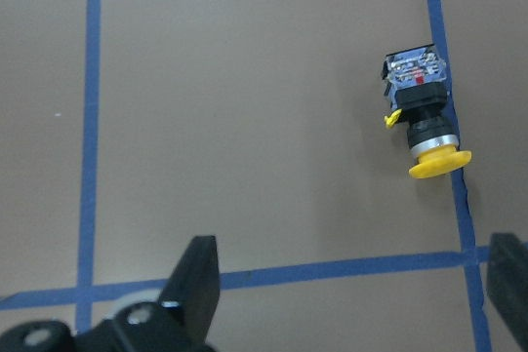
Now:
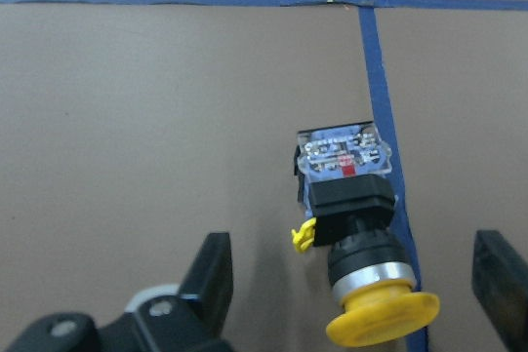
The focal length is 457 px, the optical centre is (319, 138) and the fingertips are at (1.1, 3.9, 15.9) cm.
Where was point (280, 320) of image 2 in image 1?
[378, 166]
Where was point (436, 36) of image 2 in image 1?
out of view
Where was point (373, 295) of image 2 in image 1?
[435, 153]
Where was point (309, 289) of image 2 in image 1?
[395, 146]
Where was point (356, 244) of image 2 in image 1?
[426, 126]
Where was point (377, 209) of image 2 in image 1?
[437, 103]
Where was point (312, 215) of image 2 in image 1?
[397, 108]
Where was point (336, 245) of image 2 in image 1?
[413, 125]
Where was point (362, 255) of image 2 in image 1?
[429, 132]
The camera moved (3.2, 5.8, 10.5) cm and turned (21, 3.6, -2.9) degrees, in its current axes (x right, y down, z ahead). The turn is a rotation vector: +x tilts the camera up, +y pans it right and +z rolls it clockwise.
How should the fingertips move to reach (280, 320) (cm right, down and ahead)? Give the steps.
Same point in image 1: (378, 166)
Lens distortion: small
Corrected for the turn = (378, 166) rotated by (-21, -3.6, 2.9) degrees = (347, 348)
Parallax in x = 347 - 280 = 67 px
Pixels from centre = 347 - 319 = 28 px
Depth = (focal length * move right - pixels from centre * move ahead) / parallax = (457 * 3.2 - 28 * 10.5) / 67 = (1462.4 - 294) / 67 = 1168.4 / 67 = 17.4 cm
Right of the camera = (x - centre x) * depth / focal length = (280 - 319) * 17.4 / 457 = -1.5 cm
Down from the camera = (y - centre y) * depth / focal length = (320 - 138) * 17.4 / 457 = 6.9 cm
Offset = (right, down, depth) - fingertips = (-1.5, 6.9, 17.4) - (1.1, 3.9, 15.9) = (-2.6, 3.0, 1.5) cm
Is that point where the fingertips would close? no
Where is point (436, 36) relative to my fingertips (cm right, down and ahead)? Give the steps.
Same point in image 1: out of view, so can't triangulate
Depth by eye: about 25.9 cm
Right of the camera = (x - centre x) * depth / focal length = (436 - 319) * 25.9 / 457 = 6.6 cm
Down from the camera = (y - centre y) * depth / focal length = (36 - 138) * 25.9 / 457 = -5.8 cm
Offset = (right, down, depth) - fingertips = (6.6, -5.8, 25.9) - (1.1, 3.9, 15.9) = (5.5, -9.7, 10.0) cm
Is that point where the fingertips would close? no
